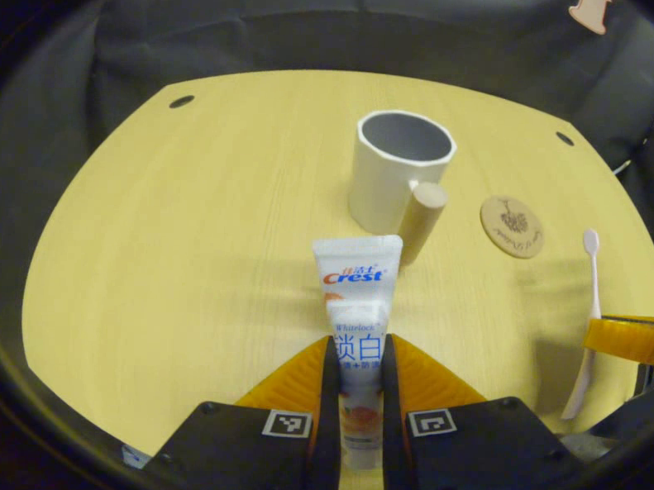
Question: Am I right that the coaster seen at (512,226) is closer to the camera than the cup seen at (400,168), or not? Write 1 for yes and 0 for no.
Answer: 0

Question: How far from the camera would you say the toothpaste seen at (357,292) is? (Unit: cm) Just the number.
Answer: 12.8

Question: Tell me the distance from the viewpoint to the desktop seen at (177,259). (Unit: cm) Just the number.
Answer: 23.2

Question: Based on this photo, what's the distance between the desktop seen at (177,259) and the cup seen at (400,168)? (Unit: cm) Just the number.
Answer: 22.2

